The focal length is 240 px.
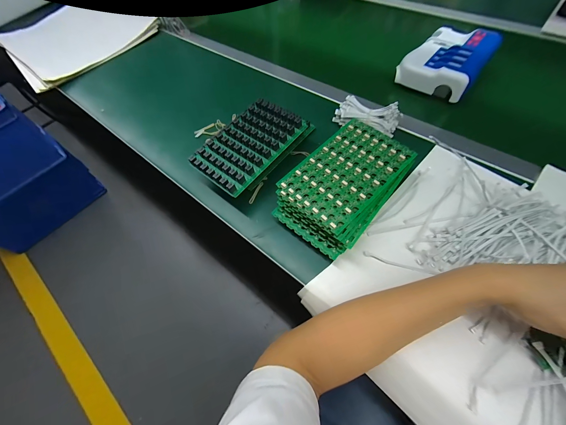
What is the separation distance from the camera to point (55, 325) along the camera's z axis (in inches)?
41.08

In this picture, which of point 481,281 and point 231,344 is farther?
point 231,344

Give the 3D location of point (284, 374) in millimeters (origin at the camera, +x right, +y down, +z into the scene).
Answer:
(1, 166, 250)

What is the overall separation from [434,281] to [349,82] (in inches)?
37.09

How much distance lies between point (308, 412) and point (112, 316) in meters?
1.183

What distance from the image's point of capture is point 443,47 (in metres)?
0.511

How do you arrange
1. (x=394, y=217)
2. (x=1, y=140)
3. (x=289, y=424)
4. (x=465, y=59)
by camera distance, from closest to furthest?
(x=289, y=424) → (x=394, y=217) → (x=465, y=59) → (x=1, y=140)

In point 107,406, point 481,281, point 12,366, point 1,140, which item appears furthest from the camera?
point 12,366

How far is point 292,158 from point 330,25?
76.4 cm

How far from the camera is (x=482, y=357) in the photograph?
290 millimetres

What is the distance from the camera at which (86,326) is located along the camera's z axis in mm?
1055

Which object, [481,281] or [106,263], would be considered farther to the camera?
[106,263]

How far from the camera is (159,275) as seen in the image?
46.00 inches

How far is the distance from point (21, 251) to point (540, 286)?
1848 mm

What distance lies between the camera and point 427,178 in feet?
1.329

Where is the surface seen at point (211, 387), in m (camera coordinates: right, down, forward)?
(-0.278, 0.675, 0.940)

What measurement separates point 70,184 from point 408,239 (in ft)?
5.305

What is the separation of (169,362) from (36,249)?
3.070 feet

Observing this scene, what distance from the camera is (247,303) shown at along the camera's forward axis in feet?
3.451

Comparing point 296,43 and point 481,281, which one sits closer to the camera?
point 481,281

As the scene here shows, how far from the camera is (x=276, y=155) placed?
1.375 ft

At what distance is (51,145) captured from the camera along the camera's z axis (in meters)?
1.171

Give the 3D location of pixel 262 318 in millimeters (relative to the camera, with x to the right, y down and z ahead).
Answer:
(-87, 439, 1009)
